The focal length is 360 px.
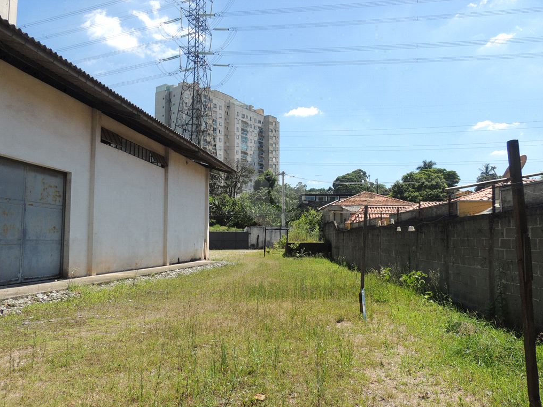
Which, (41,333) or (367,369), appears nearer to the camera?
(367,369)

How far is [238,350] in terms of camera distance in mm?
4239

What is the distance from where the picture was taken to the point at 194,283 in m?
10.1

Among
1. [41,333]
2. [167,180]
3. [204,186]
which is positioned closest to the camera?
[41,333]

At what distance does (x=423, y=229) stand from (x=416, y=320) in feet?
11.5

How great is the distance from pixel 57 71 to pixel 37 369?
727cm

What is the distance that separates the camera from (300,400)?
3.11 meters

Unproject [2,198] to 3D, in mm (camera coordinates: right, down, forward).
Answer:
(-5952, -100, 7950)

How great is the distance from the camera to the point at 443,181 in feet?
149

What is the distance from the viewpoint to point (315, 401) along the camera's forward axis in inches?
122

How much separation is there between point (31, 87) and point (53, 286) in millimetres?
4675

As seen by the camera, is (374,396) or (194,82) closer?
(374,396)

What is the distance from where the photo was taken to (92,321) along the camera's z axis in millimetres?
5637

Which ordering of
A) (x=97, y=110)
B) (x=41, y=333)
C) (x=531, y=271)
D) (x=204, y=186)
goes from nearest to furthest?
1. (x=531, y=271)
2. (x=41, y=333)
3. (x=97, y=110)
4. (x=204, y=186)

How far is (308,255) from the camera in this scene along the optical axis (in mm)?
22012

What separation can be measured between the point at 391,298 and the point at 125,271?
8707 millimetres

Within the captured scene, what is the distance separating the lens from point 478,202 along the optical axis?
7.29 metres

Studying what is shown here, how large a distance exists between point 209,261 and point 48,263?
356 inches

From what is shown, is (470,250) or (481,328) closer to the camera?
(481,328)

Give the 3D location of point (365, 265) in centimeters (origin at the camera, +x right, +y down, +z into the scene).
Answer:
(366, 240, 1392)

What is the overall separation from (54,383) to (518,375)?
15.0 feet

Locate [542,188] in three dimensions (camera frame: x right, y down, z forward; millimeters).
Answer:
(3851, -217, 5092)

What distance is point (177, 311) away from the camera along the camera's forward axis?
6.38 m
